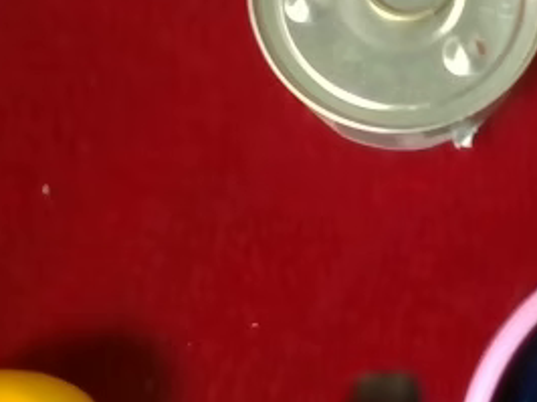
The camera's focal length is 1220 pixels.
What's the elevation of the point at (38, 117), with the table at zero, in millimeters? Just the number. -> 0
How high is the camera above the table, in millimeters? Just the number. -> 288
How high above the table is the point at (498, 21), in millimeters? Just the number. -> 30
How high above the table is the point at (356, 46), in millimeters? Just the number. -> 30
